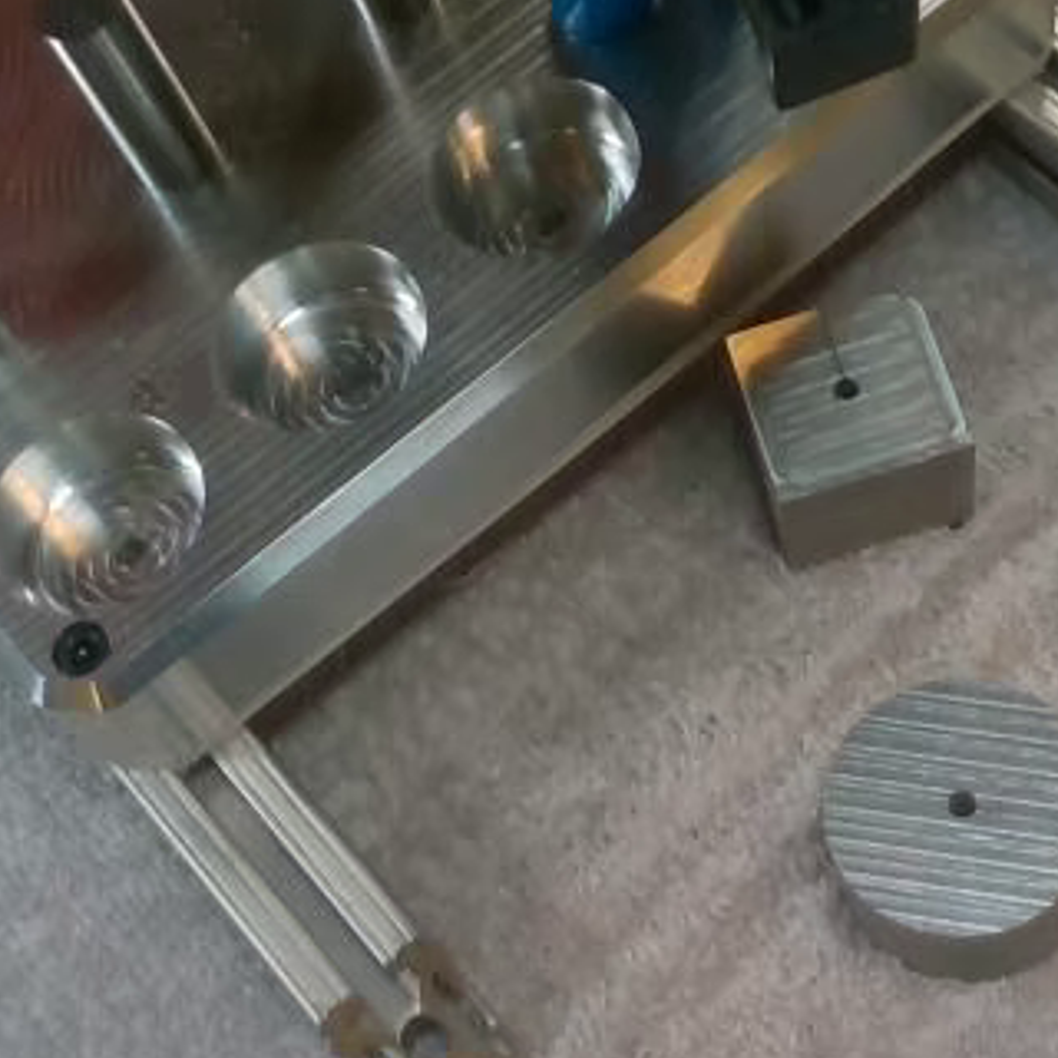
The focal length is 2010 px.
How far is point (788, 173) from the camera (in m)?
0.386
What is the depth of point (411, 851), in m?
0.399
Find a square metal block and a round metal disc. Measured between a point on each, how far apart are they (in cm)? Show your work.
Square metal block: pixel (861, 441), depth ≈ 38.6 cm
Round metal disc: pixel (963, 788), depth ≈ 35.8 cm
Difference in the image plane ≈ 6.8 cm
Depth difference = 38.6 - 35.8 = 2.8 cm
Total distance = √(difference in the image plane² + depth difference²) = √(6.8² + 2.8²) = 7.4 cm
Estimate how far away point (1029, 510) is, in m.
0.407
